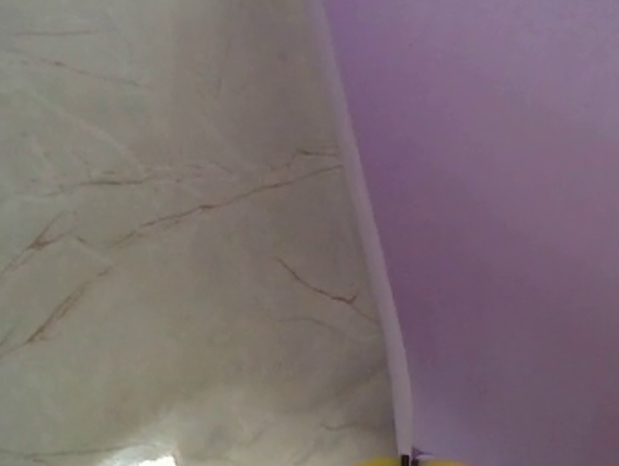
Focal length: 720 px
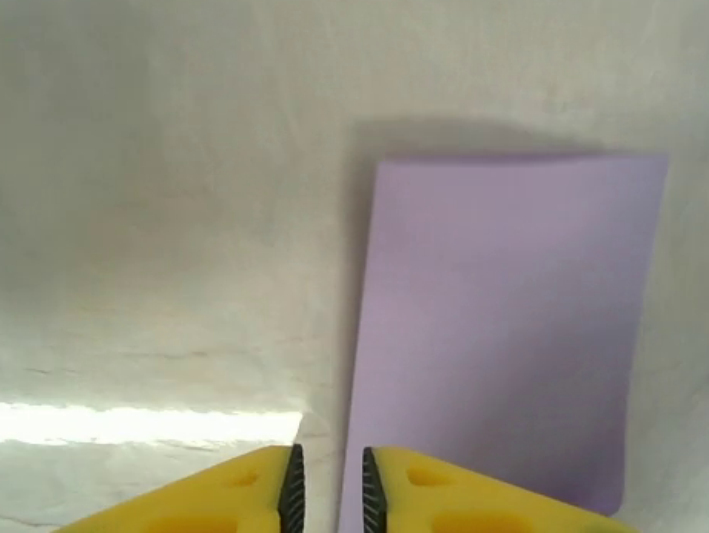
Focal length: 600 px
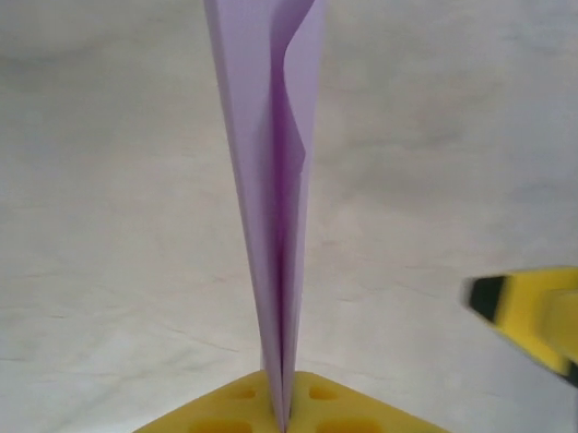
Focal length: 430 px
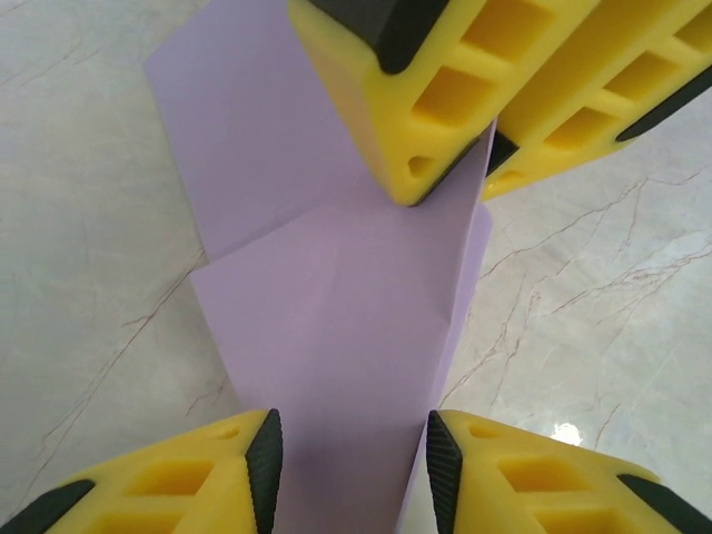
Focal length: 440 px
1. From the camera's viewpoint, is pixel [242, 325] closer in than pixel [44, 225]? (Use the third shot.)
nope
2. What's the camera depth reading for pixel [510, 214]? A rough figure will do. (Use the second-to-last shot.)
49 centimetres
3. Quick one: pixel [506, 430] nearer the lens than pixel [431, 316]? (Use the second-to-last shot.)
nope
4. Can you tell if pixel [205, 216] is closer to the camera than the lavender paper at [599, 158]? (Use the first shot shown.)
yep
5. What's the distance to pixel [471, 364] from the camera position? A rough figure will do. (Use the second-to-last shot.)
44 centimetres
